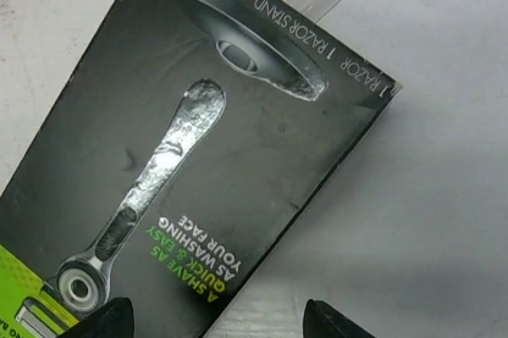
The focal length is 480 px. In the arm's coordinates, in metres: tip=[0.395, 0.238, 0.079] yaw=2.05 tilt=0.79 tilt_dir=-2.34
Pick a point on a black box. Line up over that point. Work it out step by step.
Black box: at (209, 109)
Where the gripper would land: (229, 287)
Gap right in the image ≈ -0.007 m
Gap up in the image ≈ 0.062 m
Image right, in the arm's axes = (cos(yaw), sin(yaw)) = (cos(2.05), sin(2.05)) = (-0.461, 0.887)
Image up, in the arm's axes = (-sin(yaw), cos(yaw)) = (-0.887, -0.461)
Move = gap right * image right + gap up * image up = -0.007 * (-0.461, 0.887) + 0.062 * (-0.887, -0.461) = (-0.052, -0.035) m
New position = tip + move = (0.395, 0.238) + (-0.052, -0.035) = (0.343, 0.203) m
Length of the move = sqrt((-0.052)^2 + (-0.035)^2) = 0.063 m
Lined up already (within 0.02 m)? 0.063 >= 0.02, so no
